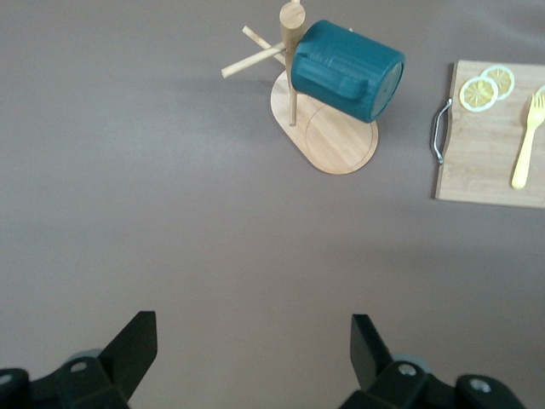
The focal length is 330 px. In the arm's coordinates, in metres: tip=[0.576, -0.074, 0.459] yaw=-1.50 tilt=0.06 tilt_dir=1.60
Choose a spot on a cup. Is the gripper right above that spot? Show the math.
Cup: at (345, 71)
Where the gripper would land: (285, 219)
Gap right in the image ~ 0.071 m
Gap up in the image ~ 0.179 m
Image right, in the arm's axes = (cos(yaw), sin(yaw)) = (cos(-1.50), sin(-1.50)) = (0.071, -0.997)
Image up, in the arm's axes = (-sin(yaw), cos(yaw)) = (0.997, 0.071)
Move = gap right * image right + gap up * image up = 0.071 * (0.071, -0.997) + 0.179 * (0.997, 0.071) = (0.184, -0.058) m
Target = tip + move = (0.576, -0.074) + (0.184, -0.058) = (0.760, -0.132) m
Distance to move = sqrt(0.184**2 + (-0.058)**2) = 0.193 m
Lined up (within 0.02 m)? 0.193 >= 0.02, so no
